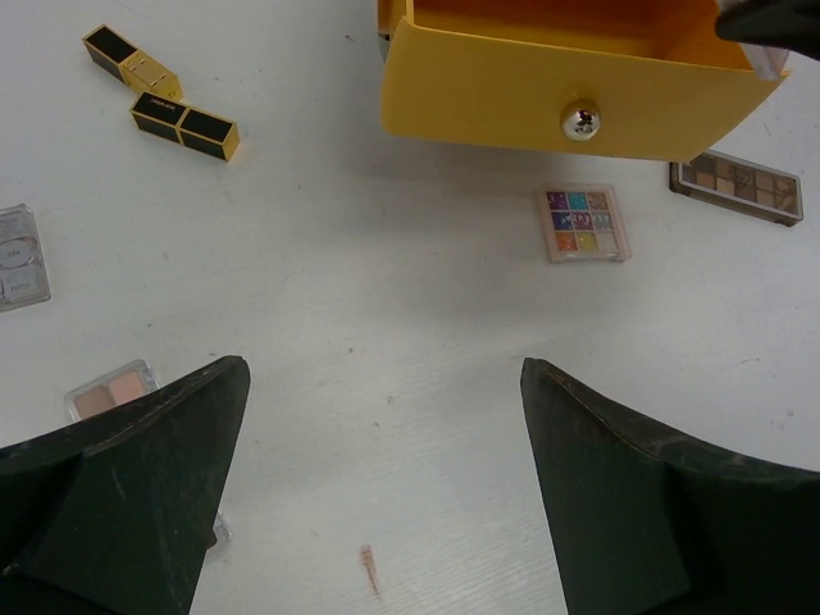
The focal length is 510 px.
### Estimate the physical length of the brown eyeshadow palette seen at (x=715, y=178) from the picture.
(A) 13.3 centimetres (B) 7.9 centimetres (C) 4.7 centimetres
(A) 13.3 centimetres

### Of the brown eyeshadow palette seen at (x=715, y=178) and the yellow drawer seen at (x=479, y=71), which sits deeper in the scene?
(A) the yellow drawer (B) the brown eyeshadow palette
(B) the brown eyeshadow palette

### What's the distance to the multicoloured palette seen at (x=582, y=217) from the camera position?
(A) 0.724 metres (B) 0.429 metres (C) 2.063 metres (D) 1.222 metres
(B) 0.429 metres

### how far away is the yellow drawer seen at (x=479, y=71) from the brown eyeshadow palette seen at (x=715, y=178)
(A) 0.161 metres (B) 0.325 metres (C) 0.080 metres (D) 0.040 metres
(B) 0.325 metres

